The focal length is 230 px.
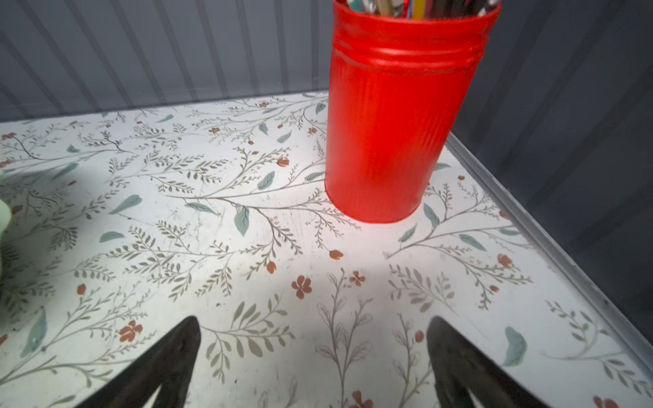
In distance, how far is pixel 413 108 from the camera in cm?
14.0

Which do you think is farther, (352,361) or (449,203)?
(449,203)

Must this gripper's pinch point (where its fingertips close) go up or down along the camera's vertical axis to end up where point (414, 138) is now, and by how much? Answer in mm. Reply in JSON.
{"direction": "up", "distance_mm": 89}

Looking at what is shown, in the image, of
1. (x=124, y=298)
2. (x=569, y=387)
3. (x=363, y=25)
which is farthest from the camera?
(x=124, y=298)

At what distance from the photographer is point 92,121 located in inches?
13.99

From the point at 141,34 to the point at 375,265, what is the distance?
45.4 centimetres

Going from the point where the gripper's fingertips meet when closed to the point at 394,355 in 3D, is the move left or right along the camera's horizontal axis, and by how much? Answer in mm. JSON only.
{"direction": "right", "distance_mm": 54}

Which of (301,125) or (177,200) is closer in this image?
(177,200)

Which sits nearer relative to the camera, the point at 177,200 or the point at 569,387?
the point at 569,387

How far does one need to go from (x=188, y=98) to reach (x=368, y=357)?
46.8 centimetres

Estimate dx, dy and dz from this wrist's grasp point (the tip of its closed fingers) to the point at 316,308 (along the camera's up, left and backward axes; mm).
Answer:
(-28, -2, -81)

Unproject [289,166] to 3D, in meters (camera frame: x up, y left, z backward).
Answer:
(0.038, 0.032, -0.280)

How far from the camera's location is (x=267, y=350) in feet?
0.519

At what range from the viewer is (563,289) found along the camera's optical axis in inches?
7.09

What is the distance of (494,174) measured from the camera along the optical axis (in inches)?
12.82

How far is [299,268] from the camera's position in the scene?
0.196 metres

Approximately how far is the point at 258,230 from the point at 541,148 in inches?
12.68

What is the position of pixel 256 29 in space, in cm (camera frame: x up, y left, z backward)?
(25.4, 9.5, -36.7)

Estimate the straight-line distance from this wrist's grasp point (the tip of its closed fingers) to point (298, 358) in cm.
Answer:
8.0

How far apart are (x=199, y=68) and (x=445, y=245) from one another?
0.442m

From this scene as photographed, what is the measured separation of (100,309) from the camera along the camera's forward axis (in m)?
0.177

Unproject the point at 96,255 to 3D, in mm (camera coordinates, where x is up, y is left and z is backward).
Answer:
(-48, 198, -207)

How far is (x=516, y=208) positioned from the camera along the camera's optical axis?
0.283m

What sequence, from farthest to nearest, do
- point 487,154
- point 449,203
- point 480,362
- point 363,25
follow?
point 487,154
point 449,203
point 363,25
point 480,362

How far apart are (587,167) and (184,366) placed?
0.347 metres

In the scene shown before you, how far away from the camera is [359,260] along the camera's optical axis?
19.9 centimetres

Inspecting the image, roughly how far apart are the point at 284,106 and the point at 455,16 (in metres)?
0.297
